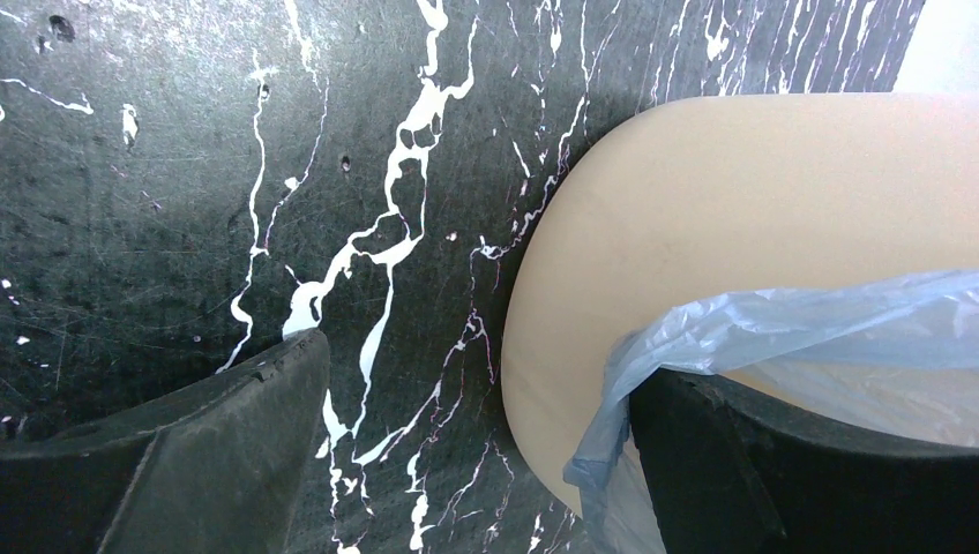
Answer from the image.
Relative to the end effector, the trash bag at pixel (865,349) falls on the right.
